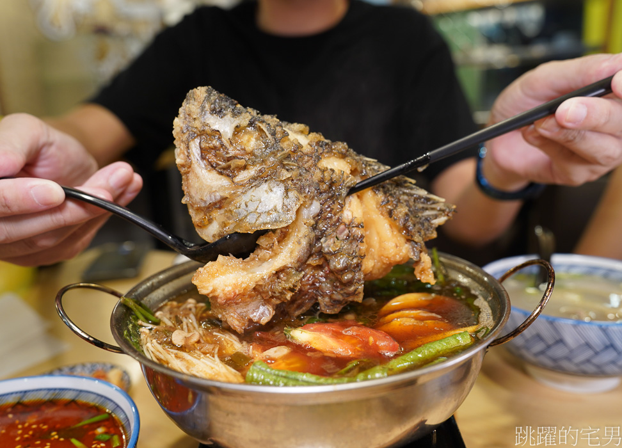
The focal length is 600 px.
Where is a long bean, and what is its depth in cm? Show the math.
Location: (368, 374)
Endpoints: (246, 381), (472, 341)
Apparent span = sqrt((472 - 246)^2 + (381 - 341)^2) = 230 px
Physical span: about 11.6 cm
Depth = focal length * physical span / apparent span = 600 * 11.6 / 230 = 30.3 cm
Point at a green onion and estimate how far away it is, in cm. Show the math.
Location: (140, 310)
Endpoints: (121, 297), (159, 323)
Apparent span = sqrt((159 - 121)^2 + (323 - 297)^2) = 46 px
Physical span: about 2.7 cm
Depth = focal length * physical span / apparent span = 600 * 2.7 / 46 = 35.2 cm
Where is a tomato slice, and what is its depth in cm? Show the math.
Location: (345, 340)
Endpoints: (287, 332), (398, 346)
Apparent span = sqrt((398 - 287)^2 + (346 - 332)^2) = 112 px
Physical span: about 6.3 cm
Depth = focal length * physical span / apparent span = 600 * 6.3 / 112 = 33.8 cm
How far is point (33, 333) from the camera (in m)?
0.485
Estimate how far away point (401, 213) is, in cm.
36.3
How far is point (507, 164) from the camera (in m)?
0.509
